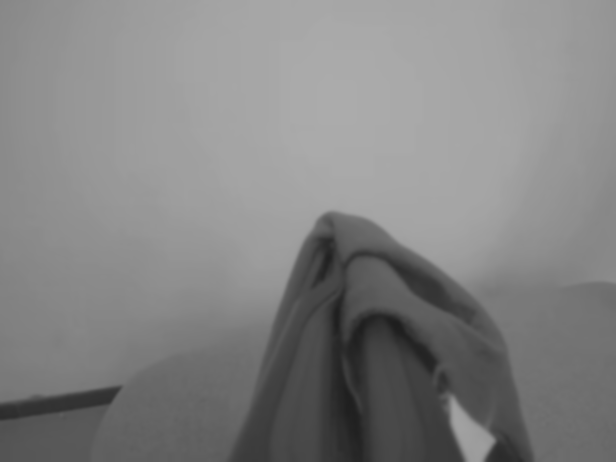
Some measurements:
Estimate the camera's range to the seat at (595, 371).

roughly 40.9 cm

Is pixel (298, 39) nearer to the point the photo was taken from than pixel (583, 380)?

no

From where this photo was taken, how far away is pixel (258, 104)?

roughly 54.1 cm

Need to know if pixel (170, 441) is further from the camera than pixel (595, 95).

no

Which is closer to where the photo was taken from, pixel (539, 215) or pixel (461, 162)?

pixel (461, 162)

